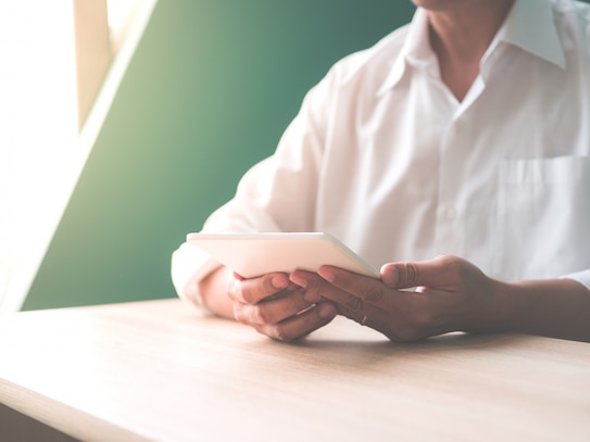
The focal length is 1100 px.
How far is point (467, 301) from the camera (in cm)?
101.2
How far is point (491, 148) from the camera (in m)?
1.350
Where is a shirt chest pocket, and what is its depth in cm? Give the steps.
Pixel: (551, 216)
Edges: (523, 278), (577, 156)
Apparent size = sqrt((577 - 523)^2 + (278 - 156)^2) = 133 px
True size ≈ 15.9 cm
Depth = focal length * true size / apparent size = 1100 * 15.9 / 133 = 131.5 cm
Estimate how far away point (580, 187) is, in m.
1.291
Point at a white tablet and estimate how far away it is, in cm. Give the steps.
Pixel: (278, 252)
Edges: (187, 241), (374, 267)
Apparent size = sqrt((374 - 187)^2 + (267 - 241)^2) = 189 px
True size ≈ 16.7 cm
Depth = focal length * true size / apparent size = 1100 * 16.7 / 189 = 97.2 cm
